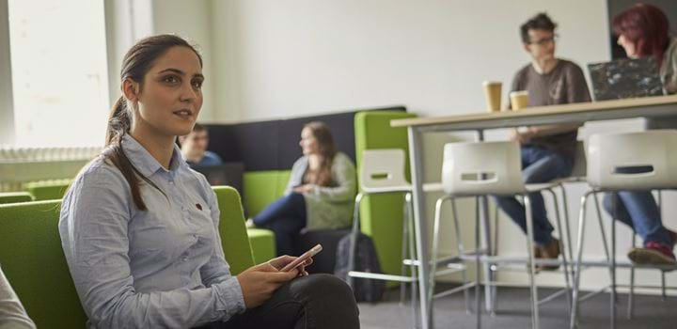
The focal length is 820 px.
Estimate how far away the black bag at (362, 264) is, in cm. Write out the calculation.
Endpoints: (349, 231), (368, 303)
Physical span: about 42.3 cm
Span in pixels = sqrt((368 - 349)^2 + (303 - 231)^2) = 74 px
Depth = focal length * physical span / span in pixels = 820 * 42.3 / 74 = 468.7 cm
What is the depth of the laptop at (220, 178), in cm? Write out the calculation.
Endpoints: (191, 166), (244, 166)
Physical span: about 34.6 cm
Span in pixels = 244 - 191 = 53 px
Depth = focal length * physical span / span in pixels = 820 * 34.6 / 53 = 535.3 cm
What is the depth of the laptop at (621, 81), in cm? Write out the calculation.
Endpoints: (590, 81), (659, 75)
Physical span: about 27.2 cm
Span in pixels = sqrt((659 - 590)^2 + (81 - 75)^2) = 69 px
Depth = focal length * physical span / span in pixels = 820 * 27.2 / 69 = 323.2 cm
